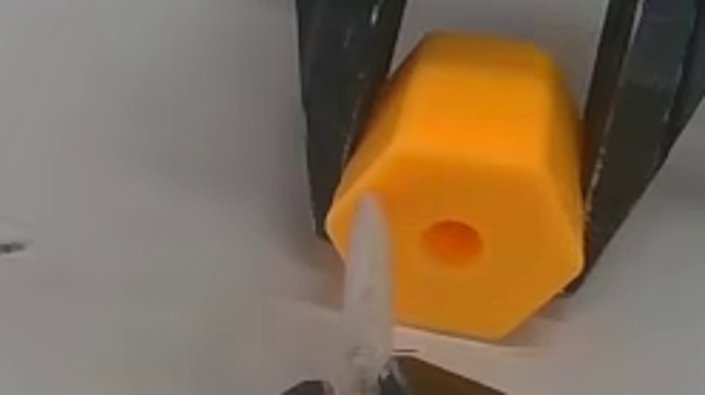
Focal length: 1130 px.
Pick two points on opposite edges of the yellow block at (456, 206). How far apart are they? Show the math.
Real size ≈ 4.3 cm
Edges: (448, 331), (469, 34)
Size in pixels = √((469 - 448)² + (331 - 34)²) = 298 px
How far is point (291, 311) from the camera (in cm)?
15.6
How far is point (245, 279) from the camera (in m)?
0.160
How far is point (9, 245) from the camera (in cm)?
16.3
